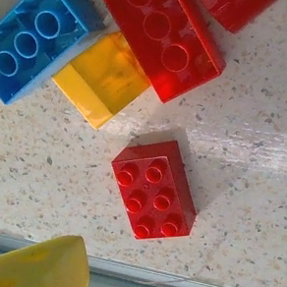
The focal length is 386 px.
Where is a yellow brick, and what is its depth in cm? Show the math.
Location: (102, 79)
Opposite edges: (82, 51), (126, 105)
Size in the image = sqrt((126 - 82)^2 + (105 - 51)^2) = 70 px
True size ≈ 3.1 cm
Depth = focal length * true size / size in the image = 386 * 3.1 / 70 = 17.1 cm
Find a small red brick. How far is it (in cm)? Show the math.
Location: (153, 188)
Opposite edges: (142, 145), (166, 237)
Size in the image = sqrt((166 - 142)^2 + (237 - 145)^2) = 95 px
True size ≈ 5.0 cm
Depth = focal length * true size / size in the image = 386 * 5.0 / 95 = 20.3 cm
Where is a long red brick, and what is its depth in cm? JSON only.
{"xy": [159, 20], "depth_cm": 16.7}
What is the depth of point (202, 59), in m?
0.17
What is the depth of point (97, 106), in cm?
17.6
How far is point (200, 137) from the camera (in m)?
0.21
